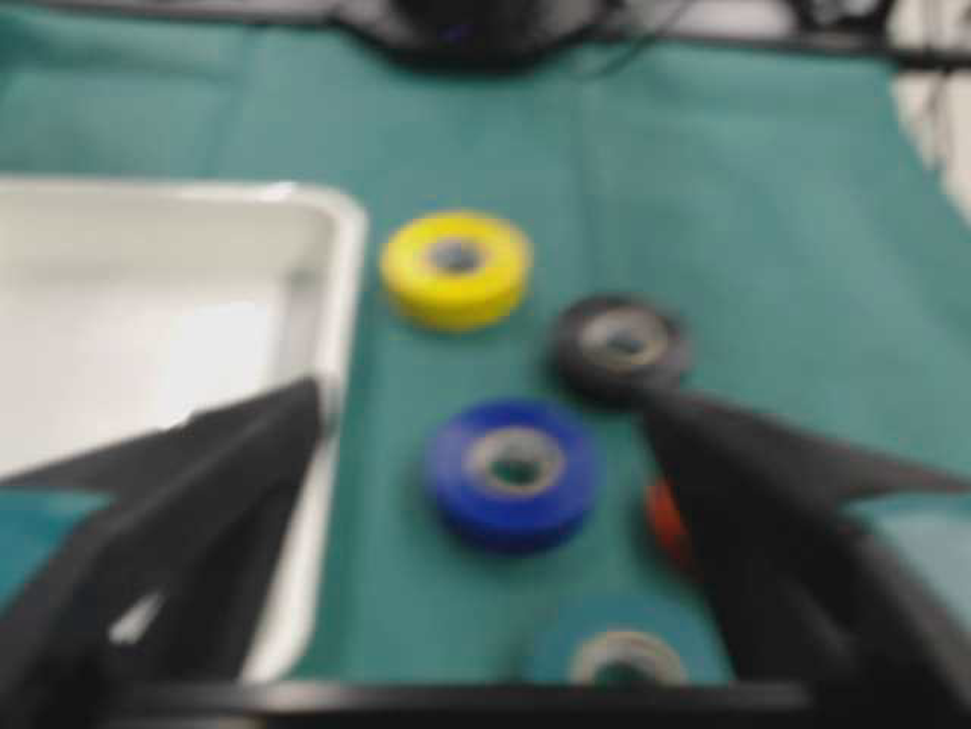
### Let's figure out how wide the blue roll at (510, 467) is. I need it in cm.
7.2 cm

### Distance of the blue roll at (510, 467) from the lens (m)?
0.441 m

